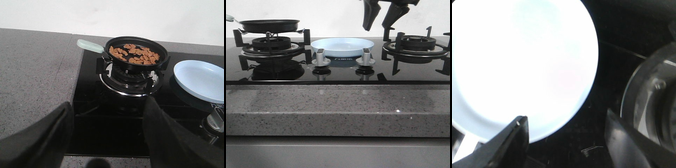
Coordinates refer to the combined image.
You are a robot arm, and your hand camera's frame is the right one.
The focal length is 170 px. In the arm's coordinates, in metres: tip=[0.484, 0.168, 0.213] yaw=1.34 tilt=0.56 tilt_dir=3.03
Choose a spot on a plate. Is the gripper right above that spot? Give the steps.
Plate: at (518, 63)
Going straight down, the gripper lands at: (572, 121)
Offset right in the picture ≈ -0.061 m
Offset up in the picture ≈ 0.069 m
Picture right, in the arm's axes = (cos(yaw), sin(yaw)) = (cos(1.34), sin(1.34)) = (0.229, 0.973)
Picture up, in the arm's axes = (-sin(yaw), cos(yaw)) = (-0.973, 0.229)
Move = offset right × picture right + offset up × picture up = -0.061 × (0.229, 0.973) + 0.069 × (-0.973, 0.229) = (-0.081, -0.044) m
Goal = tip + move = (0.484, 0.168) + (-0.081, -0.044) = (0.403, 0.124) m
Distance to move = √((-0.081)² + (-0.044)²) = 0.092 m
Lined up (within 0.02 m)? 0.092 ≥ 0.02, so no
